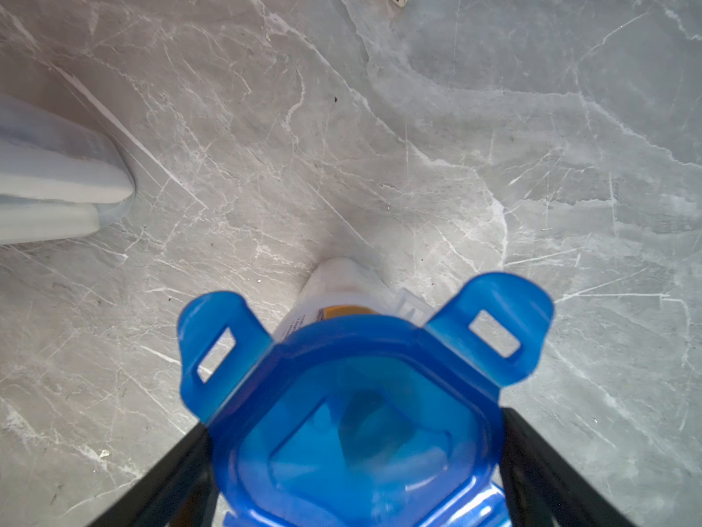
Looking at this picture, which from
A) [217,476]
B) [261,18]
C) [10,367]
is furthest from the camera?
[10,367]

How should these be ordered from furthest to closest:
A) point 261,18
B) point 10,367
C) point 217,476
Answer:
1. point 10,367
2. point 261,18
3. point 217,476

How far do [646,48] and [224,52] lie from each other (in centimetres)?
33.5

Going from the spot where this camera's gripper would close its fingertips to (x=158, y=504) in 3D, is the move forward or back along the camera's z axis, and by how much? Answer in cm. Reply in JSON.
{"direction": "back", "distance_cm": 3.0}

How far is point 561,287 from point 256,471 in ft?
0.89

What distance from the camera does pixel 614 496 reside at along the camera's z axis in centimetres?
28.2

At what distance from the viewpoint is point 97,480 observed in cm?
25.3

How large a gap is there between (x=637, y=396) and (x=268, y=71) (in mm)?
415

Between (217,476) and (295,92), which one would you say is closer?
(217,476)

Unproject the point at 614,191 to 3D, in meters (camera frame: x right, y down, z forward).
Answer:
(0.225, -0.057, 0.243)

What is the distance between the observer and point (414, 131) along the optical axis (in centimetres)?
22.9

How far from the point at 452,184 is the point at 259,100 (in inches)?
6.33

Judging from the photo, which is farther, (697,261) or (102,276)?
(697,261)

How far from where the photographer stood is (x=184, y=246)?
23.2cm

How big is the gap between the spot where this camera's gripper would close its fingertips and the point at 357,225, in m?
0.16

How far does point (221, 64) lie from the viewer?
21.7 cm

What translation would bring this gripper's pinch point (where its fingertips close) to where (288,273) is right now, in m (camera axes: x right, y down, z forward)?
(-0.053, -0.041, 0.142)

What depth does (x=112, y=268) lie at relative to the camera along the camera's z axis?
0.761 feet

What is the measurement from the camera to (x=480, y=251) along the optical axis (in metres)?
0.24

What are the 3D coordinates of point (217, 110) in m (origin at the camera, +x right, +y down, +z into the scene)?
(-0.099, -0.106, 0.221)

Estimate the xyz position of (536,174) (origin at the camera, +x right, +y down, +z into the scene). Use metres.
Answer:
(0.154, -0.069, 0.238)

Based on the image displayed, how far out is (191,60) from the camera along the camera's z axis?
0.707ft

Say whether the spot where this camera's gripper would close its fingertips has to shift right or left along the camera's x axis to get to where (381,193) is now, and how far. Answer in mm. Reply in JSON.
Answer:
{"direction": "right", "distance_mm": 21}

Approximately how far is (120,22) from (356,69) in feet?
0.55

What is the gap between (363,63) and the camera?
0.22 m

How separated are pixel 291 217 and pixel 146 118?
123 millimetres

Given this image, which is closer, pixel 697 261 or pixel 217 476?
pixel 217 476
